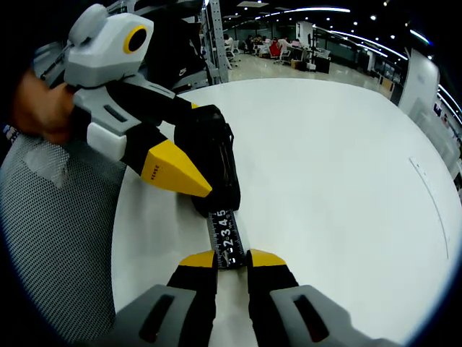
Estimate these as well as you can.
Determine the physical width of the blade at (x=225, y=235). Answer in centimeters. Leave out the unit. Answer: 2.5
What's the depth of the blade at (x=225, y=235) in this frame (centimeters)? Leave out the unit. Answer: 12.1
